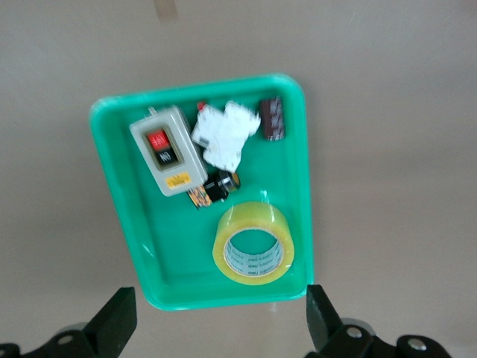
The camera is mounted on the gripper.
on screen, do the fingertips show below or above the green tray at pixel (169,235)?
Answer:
Below
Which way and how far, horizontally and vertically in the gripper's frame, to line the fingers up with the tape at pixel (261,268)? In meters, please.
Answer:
0.040 m right, 0.086 m down
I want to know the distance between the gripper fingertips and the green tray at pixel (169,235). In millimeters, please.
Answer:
About 294 mm
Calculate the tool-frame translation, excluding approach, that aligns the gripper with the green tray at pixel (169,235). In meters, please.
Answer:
0.099 m left, 0.043 m down
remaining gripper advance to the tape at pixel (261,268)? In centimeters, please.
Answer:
About 24.9 cm
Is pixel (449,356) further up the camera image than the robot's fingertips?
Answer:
No
